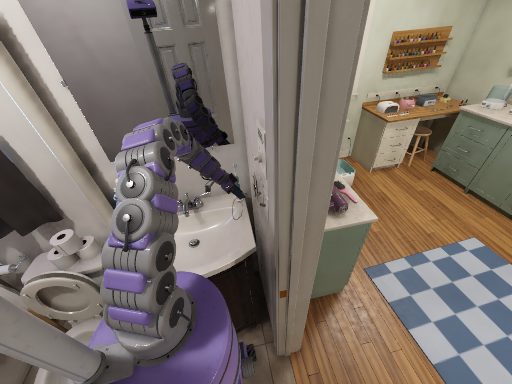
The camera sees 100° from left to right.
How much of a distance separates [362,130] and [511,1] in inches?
70.13

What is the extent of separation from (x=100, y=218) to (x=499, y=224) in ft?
11.506

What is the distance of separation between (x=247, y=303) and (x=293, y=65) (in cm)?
132.1

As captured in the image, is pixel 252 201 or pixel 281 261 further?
pixel 252 201

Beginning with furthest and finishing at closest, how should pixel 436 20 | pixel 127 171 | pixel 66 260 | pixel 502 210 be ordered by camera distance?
1. pixel 436 20
2. pixel 502 210
3. pixel 66 260
4. pixel 127 171

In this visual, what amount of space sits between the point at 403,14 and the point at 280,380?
357.7 centimetres

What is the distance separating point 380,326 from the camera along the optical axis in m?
1.550

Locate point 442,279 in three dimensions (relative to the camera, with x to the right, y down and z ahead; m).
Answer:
(1.542, 0.724, 1.777)

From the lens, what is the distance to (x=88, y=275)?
1.245 metres

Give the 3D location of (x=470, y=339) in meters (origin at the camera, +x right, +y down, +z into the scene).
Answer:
(1.449, 0.996, 1.451)

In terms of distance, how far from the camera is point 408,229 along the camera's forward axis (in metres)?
2.202

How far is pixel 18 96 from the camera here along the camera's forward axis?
0.775 meters

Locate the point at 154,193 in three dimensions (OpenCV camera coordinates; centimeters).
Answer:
(-20.8, 0.3, 44.0)

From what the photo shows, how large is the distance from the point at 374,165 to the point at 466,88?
57.79 inches

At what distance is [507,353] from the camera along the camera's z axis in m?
1.382

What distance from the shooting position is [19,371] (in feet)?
4.653

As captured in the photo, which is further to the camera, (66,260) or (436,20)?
(436,20)

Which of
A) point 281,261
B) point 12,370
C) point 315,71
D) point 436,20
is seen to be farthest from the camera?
point 436,20

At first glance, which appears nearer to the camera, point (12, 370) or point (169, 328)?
point (169, 328)

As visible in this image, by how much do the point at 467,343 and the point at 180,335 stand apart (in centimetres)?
196.6

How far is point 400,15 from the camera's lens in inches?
92.00

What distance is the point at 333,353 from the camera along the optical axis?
4.745 ft

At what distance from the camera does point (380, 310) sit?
1632 mm
